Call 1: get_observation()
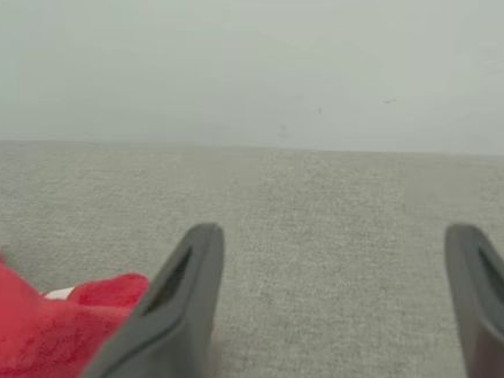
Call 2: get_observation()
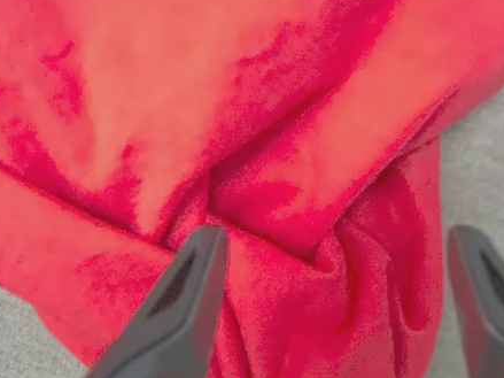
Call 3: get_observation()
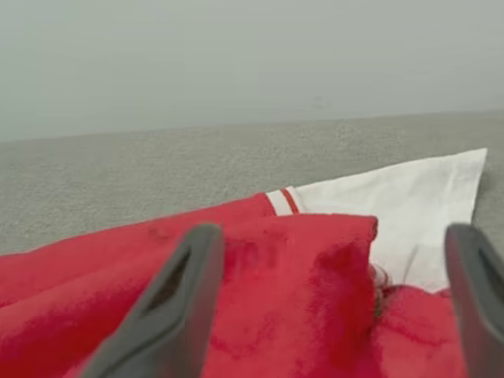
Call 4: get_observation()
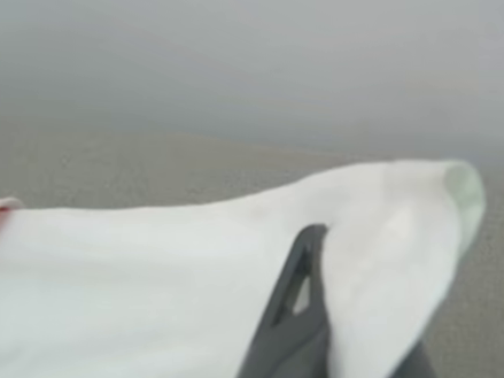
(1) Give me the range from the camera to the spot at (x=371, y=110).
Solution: 54.0 centimetres
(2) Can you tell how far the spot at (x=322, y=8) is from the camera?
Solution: 47.9 centimetres
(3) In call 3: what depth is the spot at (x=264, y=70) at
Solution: 59.9 centimetres
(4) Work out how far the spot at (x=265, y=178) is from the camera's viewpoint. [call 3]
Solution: 36.0 centimetres
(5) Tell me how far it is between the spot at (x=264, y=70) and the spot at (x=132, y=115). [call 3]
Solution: 16.9 centimetres
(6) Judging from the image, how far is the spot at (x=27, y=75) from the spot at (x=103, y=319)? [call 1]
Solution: 51.5 centimetres
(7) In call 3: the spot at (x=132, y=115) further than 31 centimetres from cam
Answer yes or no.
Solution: yes
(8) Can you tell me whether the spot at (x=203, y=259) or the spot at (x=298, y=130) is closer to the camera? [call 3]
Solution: the spot at (x=203, y=259)
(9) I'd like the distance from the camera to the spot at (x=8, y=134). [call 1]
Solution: 66.3 centimetres
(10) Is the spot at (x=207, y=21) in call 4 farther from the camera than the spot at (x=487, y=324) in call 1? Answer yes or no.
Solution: yes
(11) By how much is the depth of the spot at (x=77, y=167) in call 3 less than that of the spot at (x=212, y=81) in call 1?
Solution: 13.7 centimetres
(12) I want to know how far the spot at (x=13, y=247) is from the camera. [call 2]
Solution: 17.3 centimetres
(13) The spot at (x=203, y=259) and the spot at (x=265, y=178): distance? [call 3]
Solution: 26.4 centimetres
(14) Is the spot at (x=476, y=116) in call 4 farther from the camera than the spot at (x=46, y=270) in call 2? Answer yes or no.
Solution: yes
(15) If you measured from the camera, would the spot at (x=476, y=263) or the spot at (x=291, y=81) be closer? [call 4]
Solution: the spot at (x=476, y=263)
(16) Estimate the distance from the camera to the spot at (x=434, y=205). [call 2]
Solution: 17.4 centimetres
